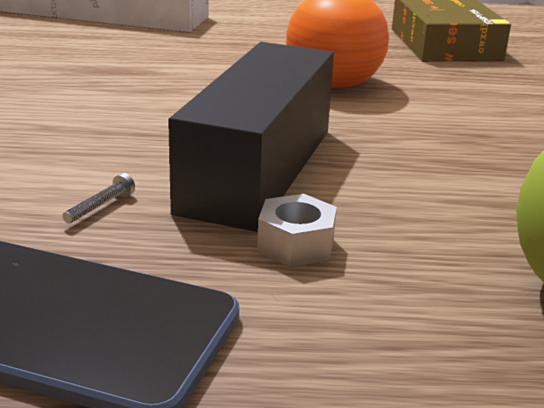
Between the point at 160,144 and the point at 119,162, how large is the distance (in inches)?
1.22

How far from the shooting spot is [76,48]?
600 millimetres

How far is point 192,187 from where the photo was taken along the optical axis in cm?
37.2

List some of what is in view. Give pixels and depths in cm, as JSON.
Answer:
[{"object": "box", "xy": [451, 30], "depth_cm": 59.3}, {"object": "bolt", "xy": [117, 189], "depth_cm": 38.9}]

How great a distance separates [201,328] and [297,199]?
94mm

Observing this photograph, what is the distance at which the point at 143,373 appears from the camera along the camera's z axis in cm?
27.0

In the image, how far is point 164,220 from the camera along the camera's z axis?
14.88 inches

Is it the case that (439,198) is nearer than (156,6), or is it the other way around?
(439,198)

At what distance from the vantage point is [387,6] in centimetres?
74.2

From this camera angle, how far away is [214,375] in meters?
0.283

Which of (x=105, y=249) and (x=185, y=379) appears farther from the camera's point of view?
(x=105, y=249)

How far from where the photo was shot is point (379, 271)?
34.6 cm

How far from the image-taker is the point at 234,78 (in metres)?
0.408

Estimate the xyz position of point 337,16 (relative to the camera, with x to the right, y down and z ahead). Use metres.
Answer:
(0.041, -0.117, 0.505)

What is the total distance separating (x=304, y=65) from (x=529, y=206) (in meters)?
0.162

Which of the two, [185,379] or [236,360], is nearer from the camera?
[185,379]

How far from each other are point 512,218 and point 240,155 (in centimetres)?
13.8

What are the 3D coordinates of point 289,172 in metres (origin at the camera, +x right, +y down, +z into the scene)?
(0.009, -0.016, 0.406)
